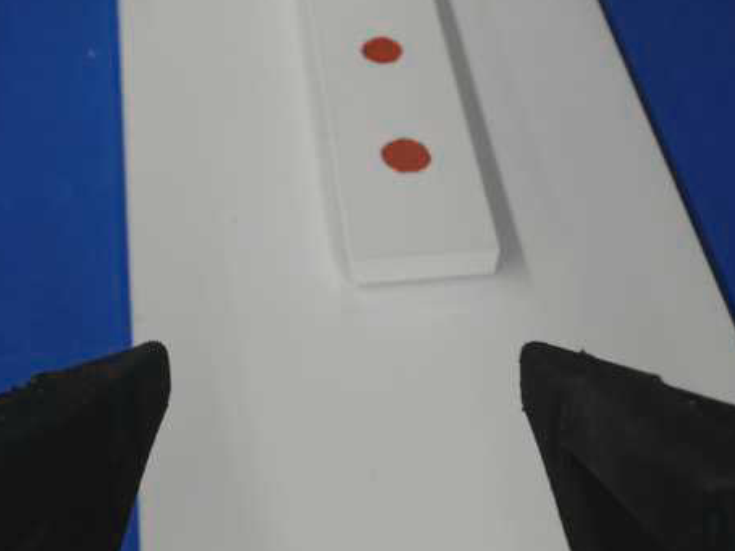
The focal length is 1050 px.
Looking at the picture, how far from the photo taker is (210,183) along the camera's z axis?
428 millimetres

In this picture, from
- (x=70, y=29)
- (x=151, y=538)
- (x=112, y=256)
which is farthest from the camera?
(x=70, y=29)

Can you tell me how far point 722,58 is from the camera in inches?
19.48

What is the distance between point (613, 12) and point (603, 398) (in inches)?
16.72

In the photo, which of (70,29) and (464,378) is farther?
(70,29)

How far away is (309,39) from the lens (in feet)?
1.58

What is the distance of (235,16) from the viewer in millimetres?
491

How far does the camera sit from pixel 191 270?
40.2cm

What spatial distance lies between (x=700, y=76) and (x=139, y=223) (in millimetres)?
262

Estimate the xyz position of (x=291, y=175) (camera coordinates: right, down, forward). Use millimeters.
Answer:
(-31, -41, 432)

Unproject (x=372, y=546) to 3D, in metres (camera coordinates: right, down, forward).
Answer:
(0.002, 0.088, 0.337)

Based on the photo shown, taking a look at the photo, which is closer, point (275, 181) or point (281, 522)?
point (281, 522)

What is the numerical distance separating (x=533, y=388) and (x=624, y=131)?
0.33 metres

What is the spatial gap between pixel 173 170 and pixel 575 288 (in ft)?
0.55

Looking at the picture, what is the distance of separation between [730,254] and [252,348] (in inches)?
7.69

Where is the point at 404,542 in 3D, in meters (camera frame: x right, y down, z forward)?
(0.012, 0.087, 0.338)

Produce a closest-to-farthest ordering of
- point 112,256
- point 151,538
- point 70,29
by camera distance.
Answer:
point 151,538 < point 112,256 < point 70,29

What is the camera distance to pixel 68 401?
117 millimetres

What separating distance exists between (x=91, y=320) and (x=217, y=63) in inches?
5.63

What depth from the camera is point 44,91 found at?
459mm

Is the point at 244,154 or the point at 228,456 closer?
the point at 228,456

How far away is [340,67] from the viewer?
44.8cm

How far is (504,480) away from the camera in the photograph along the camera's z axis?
1.158ft
